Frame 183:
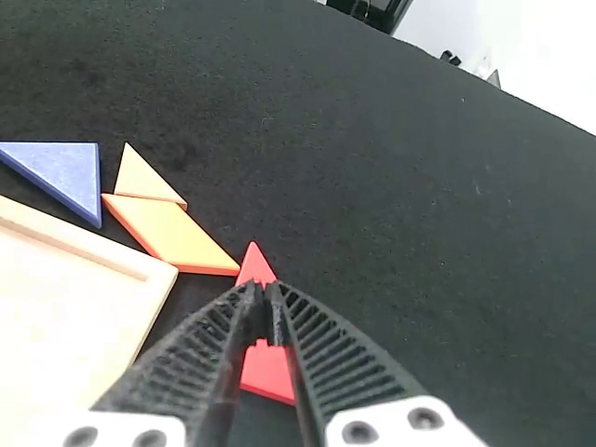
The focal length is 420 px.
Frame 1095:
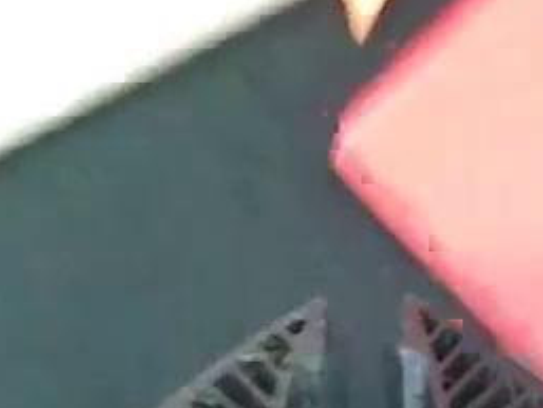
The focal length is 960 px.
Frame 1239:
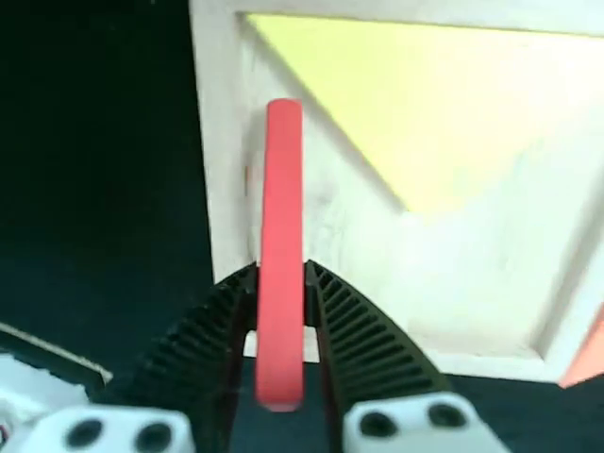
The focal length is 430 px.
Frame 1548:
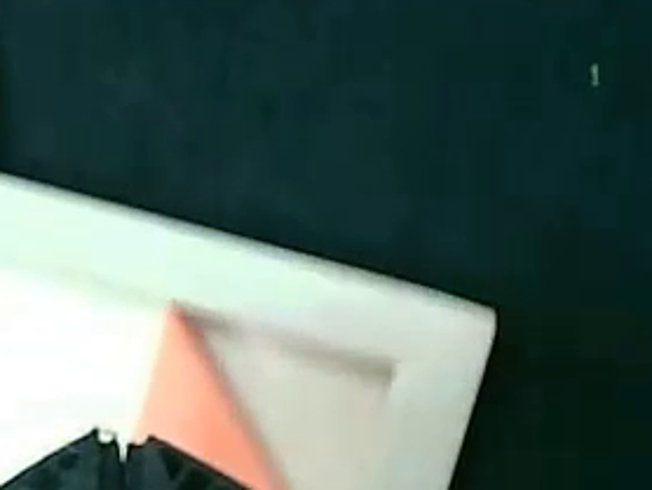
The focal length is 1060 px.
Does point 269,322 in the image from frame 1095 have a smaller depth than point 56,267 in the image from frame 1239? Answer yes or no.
No
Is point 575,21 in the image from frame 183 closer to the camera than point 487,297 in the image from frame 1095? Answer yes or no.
No
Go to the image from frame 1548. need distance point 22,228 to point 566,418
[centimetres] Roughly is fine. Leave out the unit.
8
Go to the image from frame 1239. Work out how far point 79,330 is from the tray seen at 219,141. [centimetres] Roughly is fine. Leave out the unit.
10
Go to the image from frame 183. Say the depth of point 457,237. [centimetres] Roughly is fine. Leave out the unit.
27
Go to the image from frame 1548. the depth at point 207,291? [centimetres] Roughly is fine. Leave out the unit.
14
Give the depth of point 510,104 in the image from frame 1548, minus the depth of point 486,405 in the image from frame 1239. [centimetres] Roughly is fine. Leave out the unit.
-3
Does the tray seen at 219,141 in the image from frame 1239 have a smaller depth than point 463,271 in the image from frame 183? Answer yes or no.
Yes
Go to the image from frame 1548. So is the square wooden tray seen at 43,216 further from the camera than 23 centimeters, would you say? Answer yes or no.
No
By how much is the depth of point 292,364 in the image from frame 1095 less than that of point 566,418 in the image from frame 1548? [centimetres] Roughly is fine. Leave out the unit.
3
